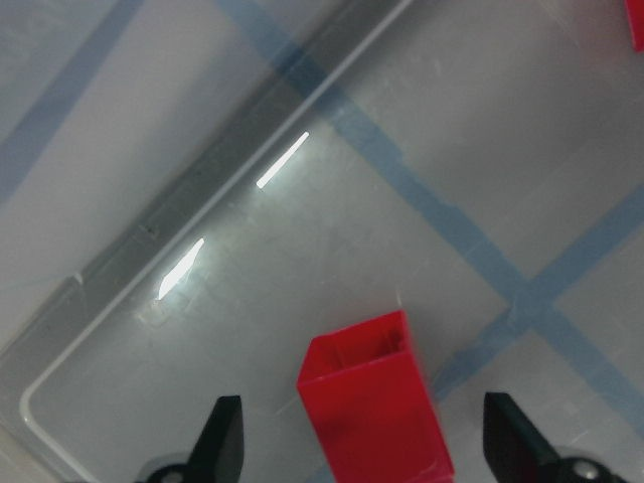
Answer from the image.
Depth estimate for the red block near (372, 403), please.
11.5 centimetres.
Which is further into the scene, the surface at (201, 341) or the surface at (17, 89)?
The surface at (201, 341).
Distance from camera: which is greater, the surface at (392, 107) or the surface at (120, 445)?
The surface at (120, 445).
What's the range from the camera to the surface at (449, 306)?
14.7 centimetres.
How far into the scene is the surface at (626, 425), counting from the camera?
14.8 centimetres.
In this picture, how far from the camera is the surface at (571, 364)?
14.6 centimetres.
